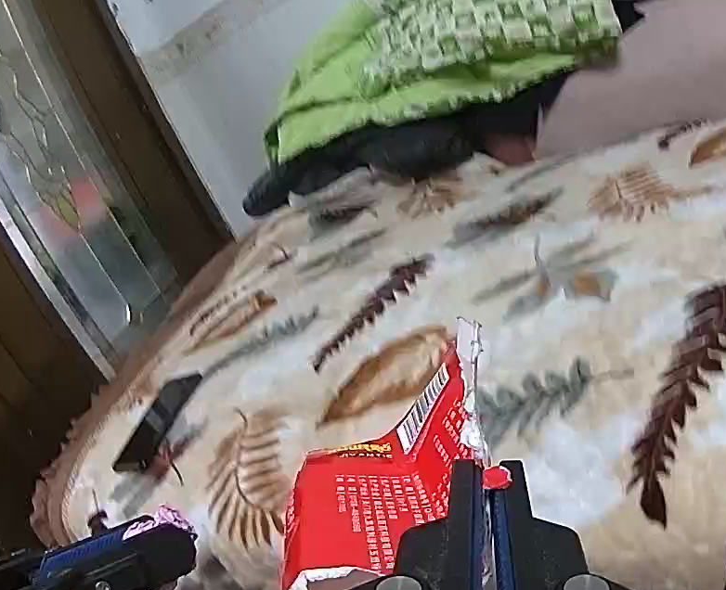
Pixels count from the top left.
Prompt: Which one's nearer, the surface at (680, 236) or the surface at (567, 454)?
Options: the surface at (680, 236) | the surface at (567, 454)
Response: the surface at (567, 454)

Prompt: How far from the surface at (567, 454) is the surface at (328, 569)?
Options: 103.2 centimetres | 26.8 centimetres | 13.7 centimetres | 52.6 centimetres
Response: 26.8 centimetres

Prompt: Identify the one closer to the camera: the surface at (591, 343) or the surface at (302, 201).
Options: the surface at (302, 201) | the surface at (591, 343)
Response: the surface at (591, 343)

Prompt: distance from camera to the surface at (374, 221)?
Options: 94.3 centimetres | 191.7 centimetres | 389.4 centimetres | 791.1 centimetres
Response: 94.3 centimetres

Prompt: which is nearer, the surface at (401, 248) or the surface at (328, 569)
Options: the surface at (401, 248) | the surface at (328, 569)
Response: the surface at (328, 569)

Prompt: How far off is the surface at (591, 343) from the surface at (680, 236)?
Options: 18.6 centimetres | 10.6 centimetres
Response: 18.6 centimetres

